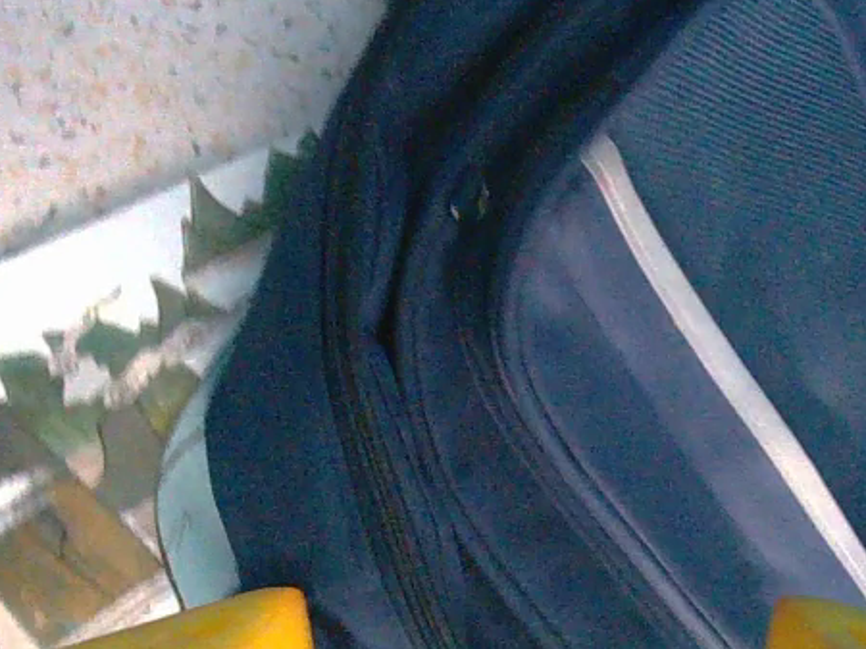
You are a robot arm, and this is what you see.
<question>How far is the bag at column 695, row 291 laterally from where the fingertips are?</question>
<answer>Right: 4.2 cm.</answer>
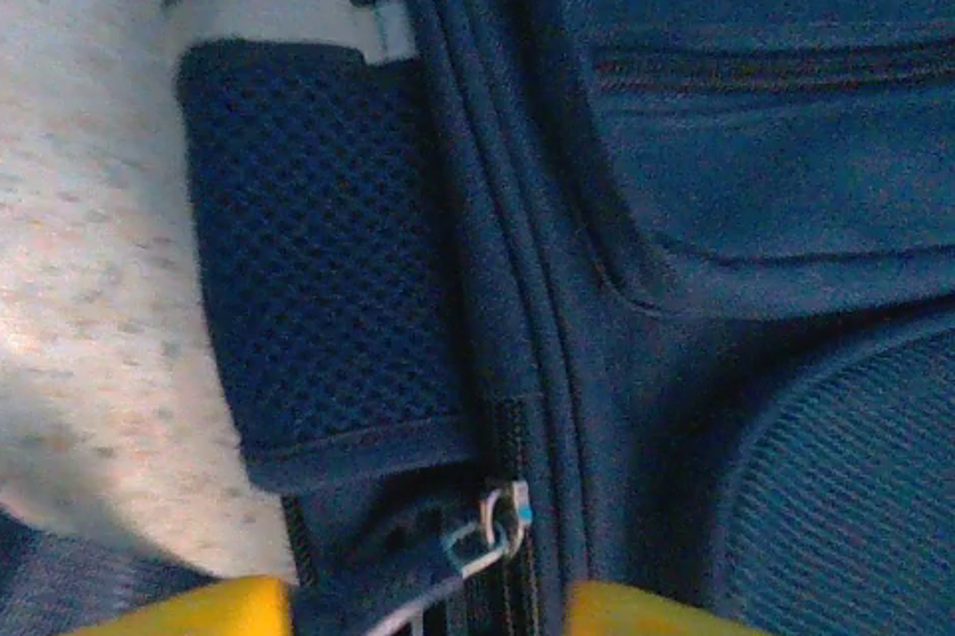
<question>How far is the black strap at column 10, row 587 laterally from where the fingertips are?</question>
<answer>Left: 7.4 cm.</answer>
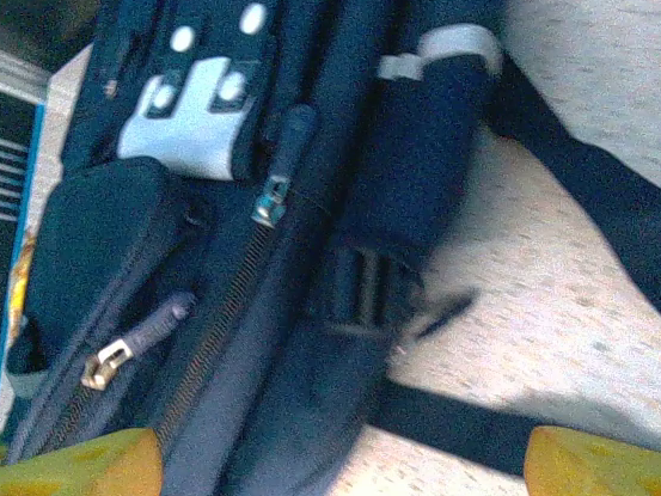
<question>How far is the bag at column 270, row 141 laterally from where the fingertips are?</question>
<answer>Left: 2.7 cm.</answer>
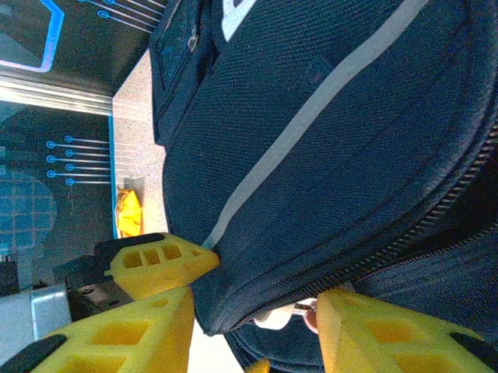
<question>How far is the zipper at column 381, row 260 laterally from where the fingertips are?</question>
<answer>Right: 3.6 cm.</answer>
